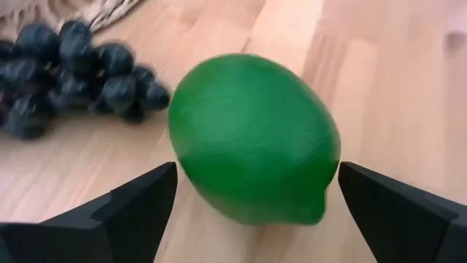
What's the move from fingertips to the green lime, per gripper axis? No need to be exact.
Left 4 mm, then up 27 mm, then back 22 mm.

